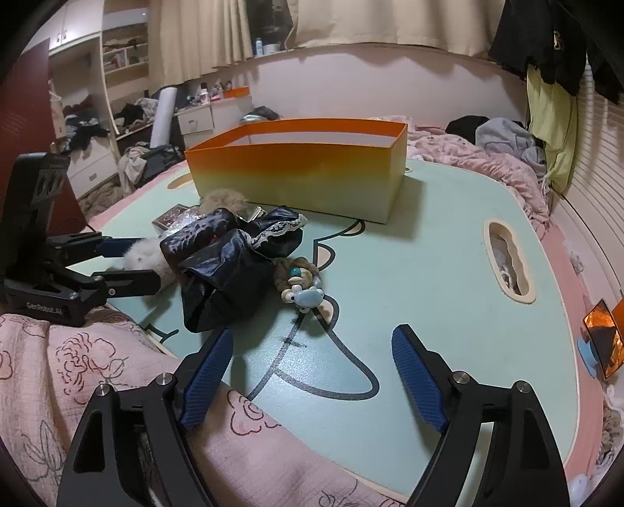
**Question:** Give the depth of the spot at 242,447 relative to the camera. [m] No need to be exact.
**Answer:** I'd estimate 0.07 meters.

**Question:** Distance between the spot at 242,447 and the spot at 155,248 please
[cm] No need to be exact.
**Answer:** approx 16 centimeters

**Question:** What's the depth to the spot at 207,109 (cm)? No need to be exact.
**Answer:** I'd say 123 centimeters.

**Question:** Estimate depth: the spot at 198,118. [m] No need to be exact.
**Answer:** It's about 1.29 meters away.

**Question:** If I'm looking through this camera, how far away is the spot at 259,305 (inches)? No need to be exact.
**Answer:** About 6 inches from the camera.

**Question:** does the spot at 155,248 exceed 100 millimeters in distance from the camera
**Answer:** Yes.

